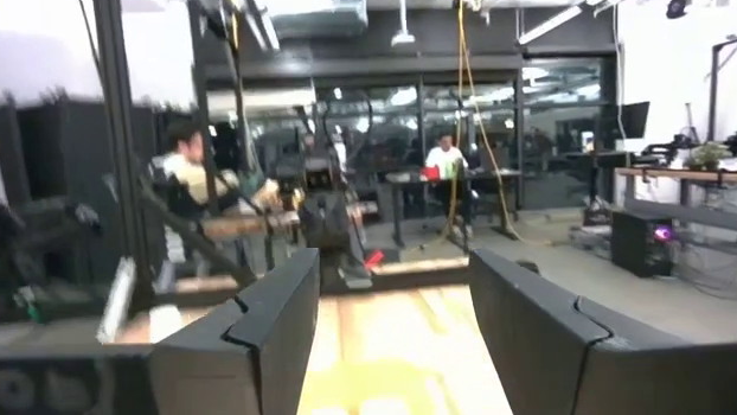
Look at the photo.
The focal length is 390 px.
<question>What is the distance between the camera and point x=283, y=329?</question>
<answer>Its depth is about 7.4cm.</answer>
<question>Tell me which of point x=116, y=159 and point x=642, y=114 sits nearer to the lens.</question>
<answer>It looks like point x=116, y=159 is nearer.</answer>
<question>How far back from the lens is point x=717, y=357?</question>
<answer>3.9cm from the camera.</answer>
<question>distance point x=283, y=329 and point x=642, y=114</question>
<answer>It's about 417.7cm.</answer>
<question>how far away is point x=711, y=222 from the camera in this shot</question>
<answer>About 261.4cm.</answer>
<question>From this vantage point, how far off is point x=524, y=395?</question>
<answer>Approximately 7.8cm.</answer>
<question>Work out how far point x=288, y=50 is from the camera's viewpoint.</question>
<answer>It's about 454.8cm away.</answer>
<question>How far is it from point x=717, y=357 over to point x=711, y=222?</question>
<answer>Just about 345.0cm.</answer>
